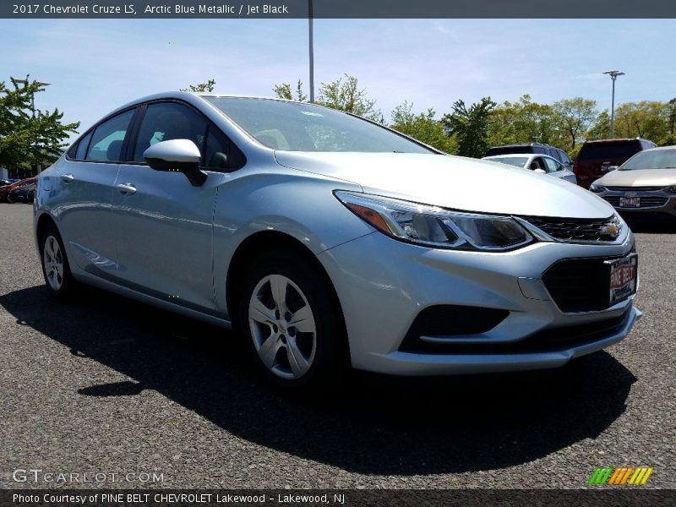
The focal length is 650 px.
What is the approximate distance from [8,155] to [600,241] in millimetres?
45625

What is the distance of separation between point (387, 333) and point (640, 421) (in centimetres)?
120

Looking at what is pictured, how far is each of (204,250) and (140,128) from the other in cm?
136

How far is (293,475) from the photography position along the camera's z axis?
7.74 feet

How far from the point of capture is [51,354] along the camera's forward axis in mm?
3844

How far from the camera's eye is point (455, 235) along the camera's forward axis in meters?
2.58

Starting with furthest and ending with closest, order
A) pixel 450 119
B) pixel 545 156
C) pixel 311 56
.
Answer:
pixel 450 119, pixel 311 56, pixel 545 156

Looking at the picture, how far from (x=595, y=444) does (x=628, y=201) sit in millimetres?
8865

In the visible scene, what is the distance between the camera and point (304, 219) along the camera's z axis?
2.83m

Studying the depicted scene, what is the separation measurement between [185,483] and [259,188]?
4.62 ft

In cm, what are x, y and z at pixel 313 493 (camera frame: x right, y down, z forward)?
(-9, 83, 223)

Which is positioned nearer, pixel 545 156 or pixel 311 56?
pixel 545 156

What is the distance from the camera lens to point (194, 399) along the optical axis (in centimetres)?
312

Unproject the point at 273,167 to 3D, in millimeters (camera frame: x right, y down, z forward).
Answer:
(-312, -414, 3137)

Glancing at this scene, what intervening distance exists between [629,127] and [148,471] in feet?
277

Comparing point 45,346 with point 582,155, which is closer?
point 45,346

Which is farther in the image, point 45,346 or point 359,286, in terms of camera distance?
point 45,346

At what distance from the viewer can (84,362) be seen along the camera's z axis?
3.69 metres

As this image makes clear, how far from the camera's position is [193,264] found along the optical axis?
3.49 m

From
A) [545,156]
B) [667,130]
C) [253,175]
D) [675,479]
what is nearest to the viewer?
[675,479]

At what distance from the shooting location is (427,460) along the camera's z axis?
2.47 m

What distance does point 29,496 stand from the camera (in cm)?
222

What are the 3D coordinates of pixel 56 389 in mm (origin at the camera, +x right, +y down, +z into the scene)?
(-1409, 682, 3246)
